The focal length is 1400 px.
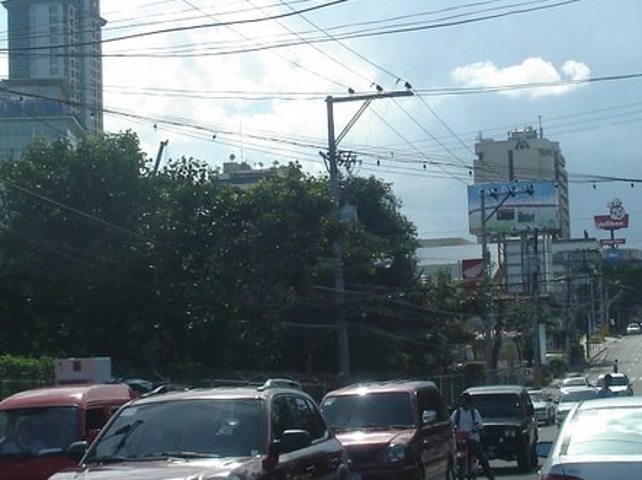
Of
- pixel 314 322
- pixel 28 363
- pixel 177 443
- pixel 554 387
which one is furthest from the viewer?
pixel 554 387

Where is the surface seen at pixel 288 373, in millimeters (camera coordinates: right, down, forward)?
(-1030, 4224, 44375)

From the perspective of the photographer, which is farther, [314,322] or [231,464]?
[314,322]

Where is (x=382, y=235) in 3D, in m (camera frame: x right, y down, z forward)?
(2.86, -0.20, 64.73)

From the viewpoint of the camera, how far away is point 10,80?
85.3 ft

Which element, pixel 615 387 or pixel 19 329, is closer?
pixel 19 329

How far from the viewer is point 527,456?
30.4 meters

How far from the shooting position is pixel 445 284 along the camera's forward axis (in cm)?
5631

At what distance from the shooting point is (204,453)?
1159 centimetres

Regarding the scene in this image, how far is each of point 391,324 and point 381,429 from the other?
1400 inches

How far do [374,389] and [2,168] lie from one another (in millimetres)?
24633

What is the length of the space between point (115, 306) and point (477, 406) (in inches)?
530

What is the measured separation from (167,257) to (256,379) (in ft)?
15.4

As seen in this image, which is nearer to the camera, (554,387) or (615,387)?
(615,387)

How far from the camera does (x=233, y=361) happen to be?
131 ft

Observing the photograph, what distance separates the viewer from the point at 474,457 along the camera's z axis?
25.5 meters

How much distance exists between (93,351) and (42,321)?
255 cm

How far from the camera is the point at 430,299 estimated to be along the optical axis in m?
55.5

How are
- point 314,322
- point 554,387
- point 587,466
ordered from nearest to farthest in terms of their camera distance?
point 587,466 < point 314,322 < point 554,387

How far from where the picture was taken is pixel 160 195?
41.4 m

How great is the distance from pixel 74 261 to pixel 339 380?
8.44 meters

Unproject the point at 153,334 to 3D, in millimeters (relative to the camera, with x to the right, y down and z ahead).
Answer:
(-4734, 2662, 39642)

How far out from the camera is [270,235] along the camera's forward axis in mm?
39728
